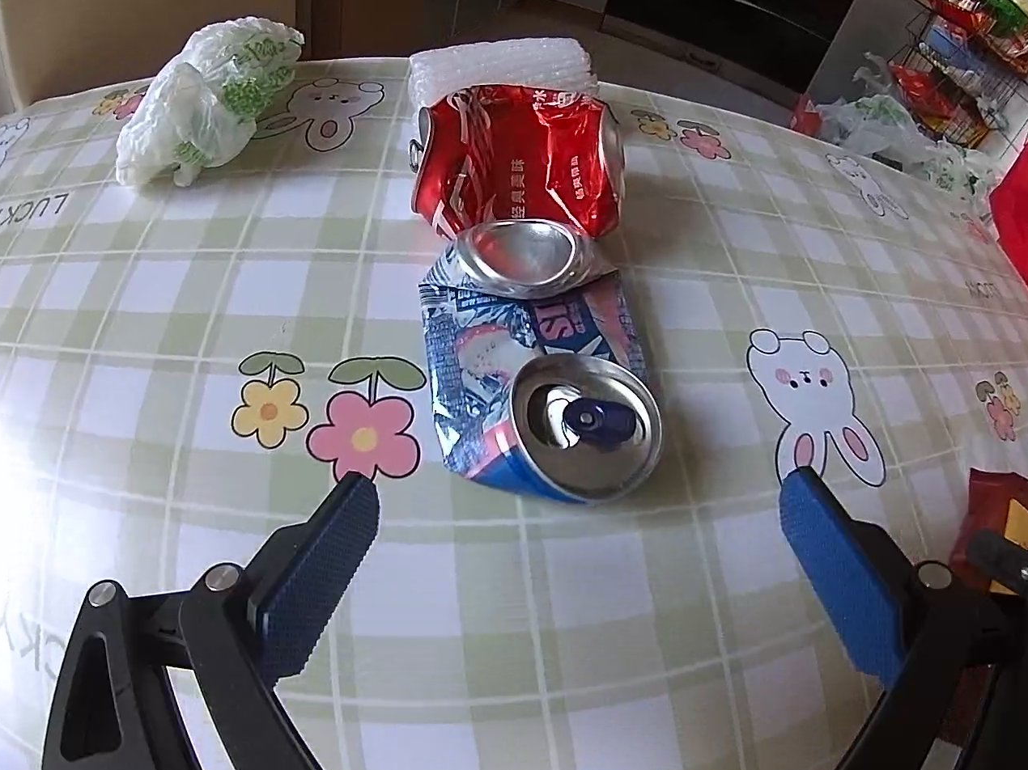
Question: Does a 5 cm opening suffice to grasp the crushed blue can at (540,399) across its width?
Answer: no

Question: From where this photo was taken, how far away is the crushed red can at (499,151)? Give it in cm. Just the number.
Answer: 22.6

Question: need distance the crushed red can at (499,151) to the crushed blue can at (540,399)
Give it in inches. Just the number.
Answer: 5.1

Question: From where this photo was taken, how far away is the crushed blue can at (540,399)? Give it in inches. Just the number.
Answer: 6.2

